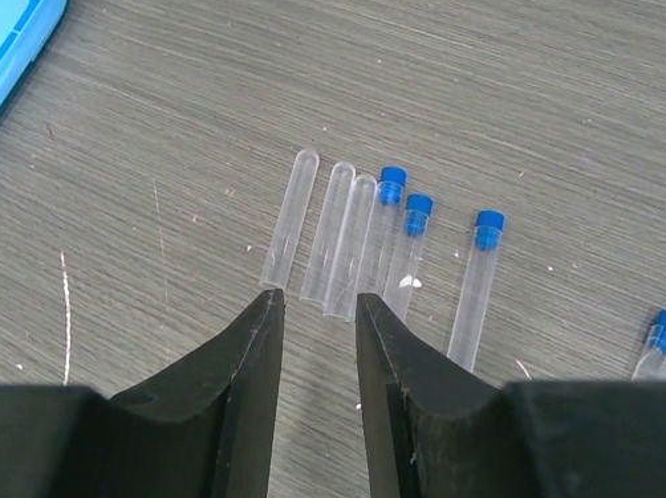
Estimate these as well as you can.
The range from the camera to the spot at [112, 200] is 28 cm.
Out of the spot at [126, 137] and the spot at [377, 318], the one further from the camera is the spot at [126, 137].
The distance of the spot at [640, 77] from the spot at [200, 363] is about 29 cm.
